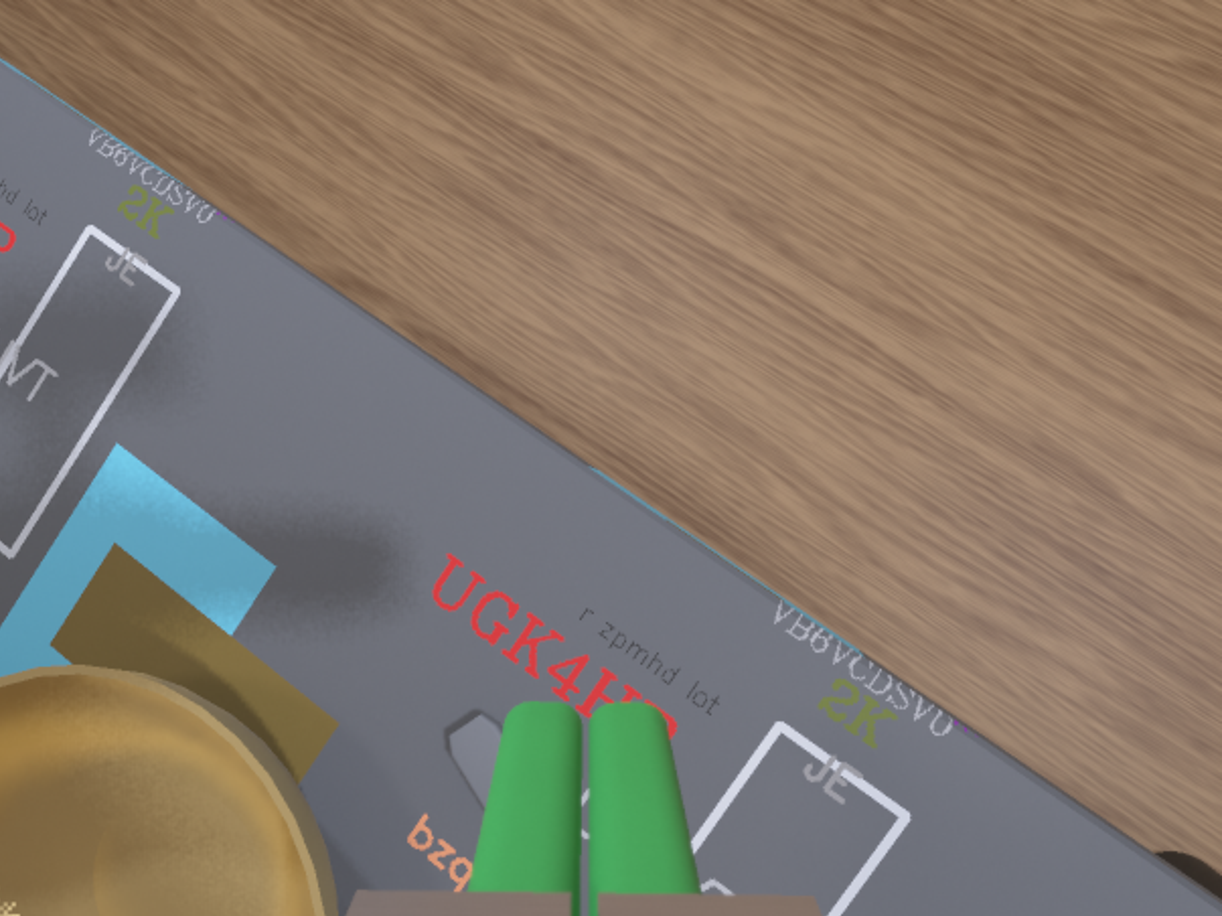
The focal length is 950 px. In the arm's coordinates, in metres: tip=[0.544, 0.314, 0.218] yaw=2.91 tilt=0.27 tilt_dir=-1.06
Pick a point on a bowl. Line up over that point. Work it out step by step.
Bowl: at (116, 833)
Where the gripper would land: (676, 632)
Gap right in the image ≈ -0.207 m
Gap up in the image ≈ -0.080 m
Image right, in the arm's axes = (cos(yaw), sin(yaw)) = (cos(2.91), sin(2.91)) = (-0.973, 0.230)
Image up, in the arm's axes = (-sin(yaw), cos(yaw)) = (-0.230, -0.973)
Move = gap right · image right + gap up · image up = -0.207 · (-0.973, 0.230) + (-0.080) · (-0.230, -0.973) = (0.220, 0.030) m
Goal = tip + move = (0.544, 0.314) + (0.220, 0.030) = (0.764, 0.344) m
Length of the move = √(0.220² + 0.030²) = 0.222 m
Already lined up (within 0.02 m)? 0.222 ≥ 0.02, so no
